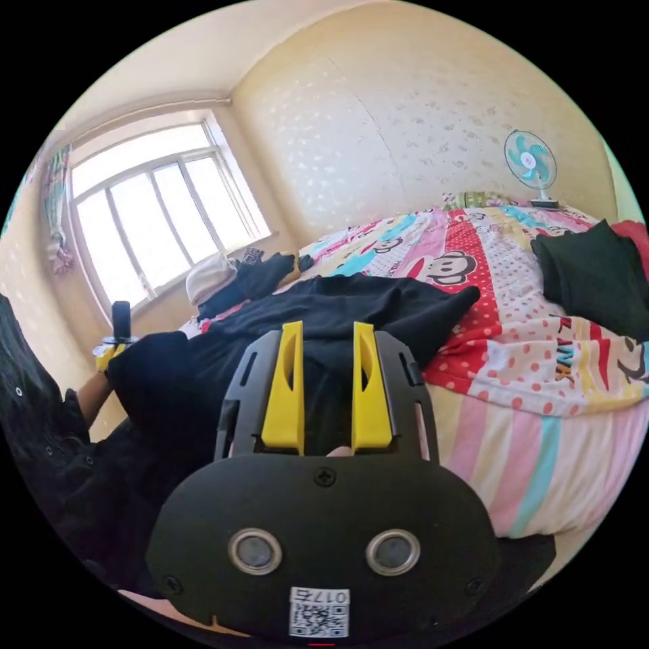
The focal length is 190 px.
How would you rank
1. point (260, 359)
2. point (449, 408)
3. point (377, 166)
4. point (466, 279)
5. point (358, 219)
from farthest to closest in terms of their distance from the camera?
point (358, 219) → point (377, 166) → point (466, 279) → point (449, 408) → point (260, 359)

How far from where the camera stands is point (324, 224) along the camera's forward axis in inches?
70.21

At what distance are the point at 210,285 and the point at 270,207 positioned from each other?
1647 millimetres

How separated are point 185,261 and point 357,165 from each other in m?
1.74

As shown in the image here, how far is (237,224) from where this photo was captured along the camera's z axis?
5.889ft

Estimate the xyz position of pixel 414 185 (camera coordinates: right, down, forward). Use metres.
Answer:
(0.676, -1.108, 1.091)

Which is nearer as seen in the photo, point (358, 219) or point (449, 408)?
point (449, 408)

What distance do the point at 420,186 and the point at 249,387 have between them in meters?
1.67

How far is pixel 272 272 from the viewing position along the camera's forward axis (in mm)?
704

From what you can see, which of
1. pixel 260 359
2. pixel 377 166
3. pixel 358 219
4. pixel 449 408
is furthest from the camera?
pixel 358 219

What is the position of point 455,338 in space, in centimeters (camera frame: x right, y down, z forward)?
(13.2, 0.6, 16.7)

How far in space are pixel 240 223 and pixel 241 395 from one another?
2331 mm

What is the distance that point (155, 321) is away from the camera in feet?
3.99

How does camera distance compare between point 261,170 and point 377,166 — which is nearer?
point 377,166

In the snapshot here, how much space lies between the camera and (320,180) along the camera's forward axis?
57.47 inches

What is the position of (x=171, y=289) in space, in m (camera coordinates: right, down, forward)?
(-1.334, -0.366, 1.301)

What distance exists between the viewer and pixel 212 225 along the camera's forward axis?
1561 millimetres

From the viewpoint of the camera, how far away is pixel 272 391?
2.94 inches

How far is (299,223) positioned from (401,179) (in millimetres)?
1200

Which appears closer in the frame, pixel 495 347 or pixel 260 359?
pixel 260 359

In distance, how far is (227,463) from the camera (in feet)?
0.15

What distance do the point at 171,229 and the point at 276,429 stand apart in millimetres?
2096

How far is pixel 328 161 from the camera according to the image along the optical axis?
4.222 feet
